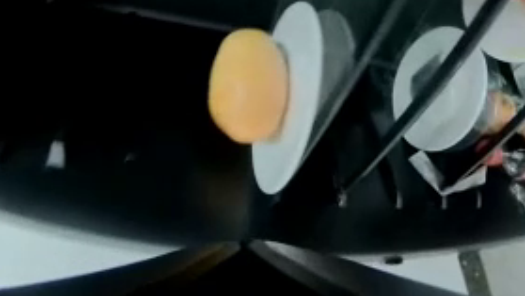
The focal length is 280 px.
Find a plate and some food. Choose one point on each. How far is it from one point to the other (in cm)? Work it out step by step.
Plate: at (458, 106), depth ≈ 26.0 cm
Food: at (249, 80), depth ≈ 19.6 cm
Difference across the image ≈ 22.1 cm
Depth difference = 26.0 - 19.6 = 6.4 cm
Straight-line distance = sqrt(difference across the image^2 + depth difference^2) = sqrt(22.1^2 + 6.4^2) = 23.0 cm
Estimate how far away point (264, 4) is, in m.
0.385
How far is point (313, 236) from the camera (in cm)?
23.3
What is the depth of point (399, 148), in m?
0.321
